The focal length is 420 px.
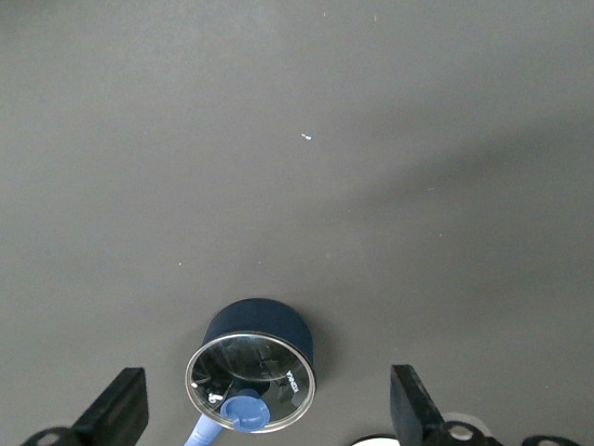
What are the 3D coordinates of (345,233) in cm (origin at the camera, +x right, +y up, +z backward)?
(6.2, -1.4, -53.9)

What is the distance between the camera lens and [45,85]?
48.1cm

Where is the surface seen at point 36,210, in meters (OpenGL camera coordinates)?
(-0.341, 0.017, -0.544)

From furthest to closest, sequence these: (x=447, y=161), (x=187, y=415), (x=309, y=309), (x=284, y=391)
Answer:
(x=187, y=415) > (x=309, y=309) > (x=284, y=391) > (x=447, y=161)

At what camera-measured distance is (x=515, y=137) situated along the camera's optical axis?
48.3 centimetres

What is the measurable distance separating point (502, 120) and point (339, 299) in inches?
11.83

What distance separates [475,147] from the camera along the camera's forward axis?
19.26 inches

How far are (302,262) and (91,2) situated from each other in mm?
382

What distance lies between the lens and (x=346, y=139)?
1.615ft

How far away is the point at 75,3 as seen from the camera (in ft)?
1.468

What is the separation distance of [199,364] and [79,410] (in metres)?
0.310

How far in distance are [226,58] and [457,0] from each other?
248mm

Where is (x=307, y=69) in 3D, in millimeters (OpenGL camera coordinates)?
(11, 168, -464)

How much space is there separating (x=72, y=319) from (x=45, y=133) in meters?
0.273

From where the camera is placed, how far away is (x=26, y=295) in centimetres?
59.7

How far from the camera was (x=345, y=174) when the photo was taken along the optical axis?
1.669 feet

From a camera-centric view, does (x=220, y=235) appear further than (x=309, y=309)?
No

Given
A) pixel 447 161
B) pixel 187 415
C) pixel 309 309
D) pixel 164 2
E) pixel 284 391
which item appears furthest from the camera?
pixel 187 415

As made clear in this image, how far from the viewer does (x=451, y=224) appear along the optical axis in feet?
1.731

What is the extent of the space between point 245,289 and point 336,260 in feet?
0.435

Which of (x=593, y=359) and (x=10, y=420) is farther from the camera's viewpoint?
(x=10, y=420)

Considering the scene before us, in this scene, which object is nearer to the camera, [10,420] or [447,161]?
[447,161]

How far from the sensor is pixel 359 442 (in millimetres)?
685
